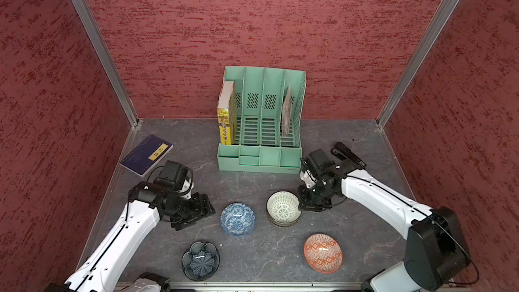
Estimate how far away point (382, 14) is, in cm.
88.8
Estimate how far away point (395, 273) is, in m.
0.561
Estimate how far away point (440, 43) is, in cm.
90.3
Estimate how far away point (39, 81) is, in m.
0.699
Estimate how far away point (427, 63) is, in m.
0.970
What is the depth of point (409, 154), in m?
1.076
